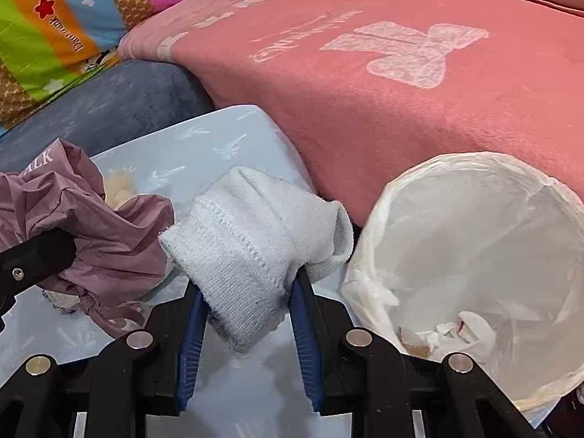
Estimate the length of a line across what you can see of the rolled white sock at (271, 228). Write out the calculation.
Actual span ≈ 5.1 cm
Opposite edges: (200, 291), (313, 193)
Span in the image = sqrt((313 - 200)^2 + (291 - 193)^2) = 150 px
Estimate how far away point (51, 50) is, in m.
0.844
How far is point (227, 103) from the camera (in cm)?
70.0
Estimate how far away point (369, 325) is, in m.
0.211
